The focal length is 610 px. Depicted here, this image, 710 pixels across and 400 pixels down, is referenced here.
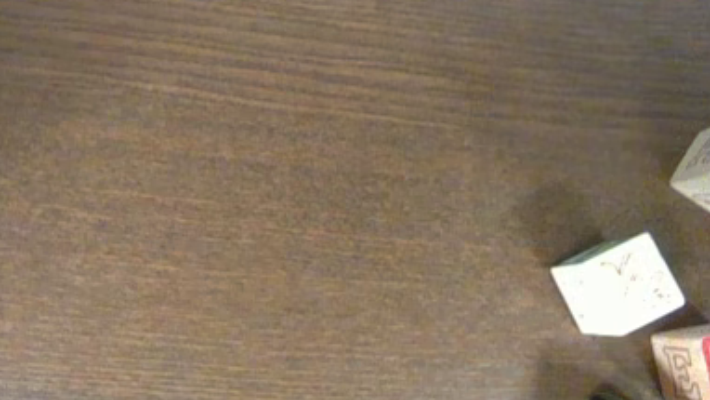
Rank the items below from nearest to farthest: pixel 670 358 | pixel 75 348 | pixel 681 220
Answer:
pixel 75 348 < pixel 670 358 < pixel 681 220

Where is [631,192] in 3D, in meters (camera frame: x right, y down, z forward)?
(0.122, -0.003, 0.285)

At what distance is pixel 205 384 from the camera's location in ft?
0.801

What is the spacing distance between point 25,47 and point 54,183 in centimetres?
6.7

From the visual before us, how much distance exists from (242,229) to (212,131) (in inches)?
1.84

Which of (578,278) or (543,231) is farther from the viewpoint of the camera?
(543,231)

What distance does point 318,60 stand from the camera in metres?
0.280

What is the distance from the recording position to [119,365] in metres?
0.241

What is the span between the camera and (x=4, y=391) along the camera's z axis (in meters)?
0.233

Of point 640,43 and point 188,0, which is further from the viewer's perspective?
point 640,43

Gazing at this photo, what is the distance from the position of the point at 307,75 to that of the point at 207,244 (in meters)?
0.090

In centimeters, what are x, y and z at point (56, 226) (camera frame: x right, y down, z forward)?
(-13.0, 1.1, 24.9)

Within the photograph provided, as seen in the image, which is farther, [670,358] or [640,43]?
[640,43]

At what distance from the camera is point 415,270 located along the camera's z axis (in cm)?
26.6

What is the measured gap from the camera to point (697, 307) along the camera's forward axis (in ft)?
0.911

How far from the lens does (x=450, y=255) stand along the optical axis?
26.9cm

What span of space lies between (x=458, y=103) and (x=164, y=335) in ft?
0.546

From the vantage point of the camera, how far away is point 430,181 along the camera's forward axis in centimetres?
27.5

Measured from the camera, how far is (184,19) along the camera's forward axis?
0.276 meters

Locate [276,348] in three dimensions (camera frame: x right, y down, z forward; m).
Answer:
(-0.034, 0.063, 0.251)

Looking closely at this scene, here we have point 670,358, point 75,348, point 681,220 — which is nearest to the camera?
point 75,348

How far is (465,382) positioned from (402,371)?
0.089ft

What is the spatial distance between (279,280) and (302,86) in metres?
0.088
